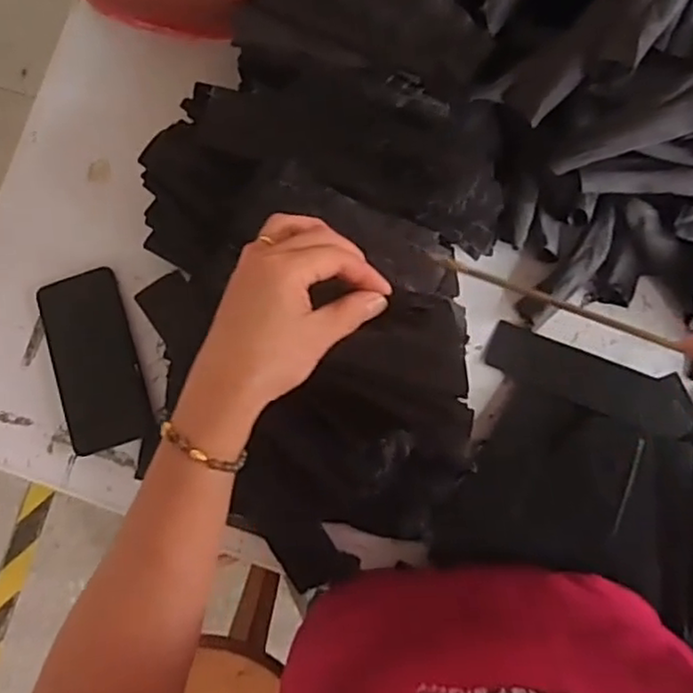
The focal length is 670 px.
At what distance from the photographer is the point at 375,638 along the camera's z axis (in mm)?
488

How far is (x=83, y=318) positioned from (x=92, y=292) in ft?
0.086

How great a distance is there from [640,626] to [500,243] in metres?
0.318

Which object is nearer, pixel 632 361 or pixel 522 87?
pixel 522 87

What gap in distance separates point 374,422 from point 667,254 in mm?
305

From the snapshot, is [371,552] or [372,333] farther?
[371,552]

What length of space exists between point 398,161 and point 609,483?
0.326m

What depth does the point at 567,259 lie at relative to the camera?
0.632 meters

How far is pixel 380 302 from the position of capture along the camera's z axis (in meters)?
0.420

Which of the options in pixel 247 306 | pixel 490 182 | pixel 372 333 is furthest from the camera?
pixel 490 182

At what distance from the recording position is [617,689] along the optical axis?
1.265ft

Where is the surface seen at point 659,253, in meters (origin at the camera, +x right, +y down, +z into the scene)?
(0.273, -0.086, 0.620)

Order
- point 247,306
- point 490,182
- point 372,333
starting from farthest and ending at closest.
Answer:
1. point 490,182
2. point 372,333
3. point 247,306

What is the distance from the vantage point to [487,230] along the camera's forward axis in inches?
23.24

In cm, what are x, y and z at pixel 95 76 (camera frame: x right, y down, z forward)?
(-25.6, -27.6, 62.6)

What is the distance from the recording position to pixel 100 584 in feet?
1.215

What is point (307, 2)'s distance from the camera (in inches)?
19.76

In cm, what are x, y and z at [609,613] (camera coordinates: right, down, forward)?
(16.7, 16.9, 48.5)

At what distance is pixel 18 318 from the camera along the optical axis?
0.629m

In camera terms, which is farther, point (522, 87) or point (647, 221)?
point (647, 221)

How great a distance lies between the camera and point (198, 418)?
0.366 meters

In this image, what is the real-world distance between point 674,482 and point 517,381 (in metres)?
0.142

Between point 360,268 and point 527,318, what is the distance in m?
0.274
